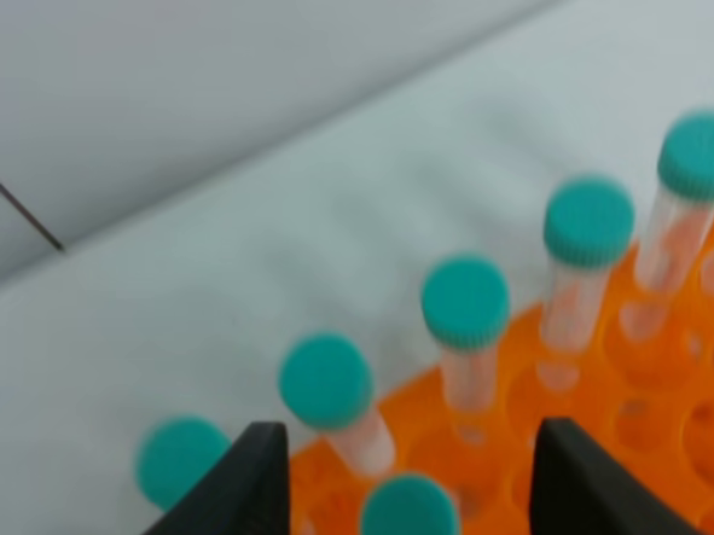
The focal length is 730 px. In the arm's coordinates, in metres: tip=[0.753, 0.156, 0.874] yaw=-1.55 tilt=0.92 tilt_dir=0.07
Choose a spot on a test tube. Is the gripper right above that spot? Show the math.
Test tube: pixel (326, 381)
Going straight down, the gripper lands: below the image
Gap right in the image: about -0.018 m
Gap up in the image: about 0.026 m
Image right, in the arm's axes = (cos(yaw), sin(yaw)) = (cos(-1.55), sin(-1.55)) = (0.021, -1.000)
Image up, in the arm's axes = (-sin(yaw), cos(yaw)) = (1.000, 0.021)
Move = gap right * image right + gap up * image up = -0.018 * (0.021, -1.000) + 0.026 * (1.000, 0.021) = (0.026, 0.019) m
Target = tip + move = (0.753, 0.156) + (0.026, 0.019) = (0.779, 0.175) m
Distance to move = sqrt(0.026^2 + 0.019^2) = 0.032 m
Lined up (within 0.02 m)? 0.032 >= 0.02, so no
